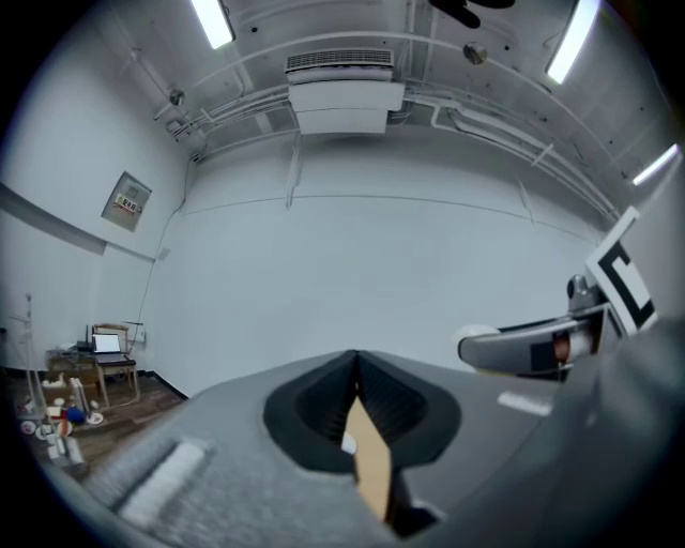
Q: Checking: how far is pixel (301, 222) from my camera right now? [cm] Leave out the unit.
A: 121.2
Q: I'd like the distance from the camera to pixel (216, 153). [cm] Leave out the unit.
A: 142.5
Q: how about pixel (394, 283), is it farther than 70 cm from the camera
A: Yes
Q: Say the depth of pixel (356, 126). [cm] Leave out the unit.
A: 115.1
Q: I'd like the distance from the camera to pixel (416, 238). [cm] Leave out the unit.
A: 113.0
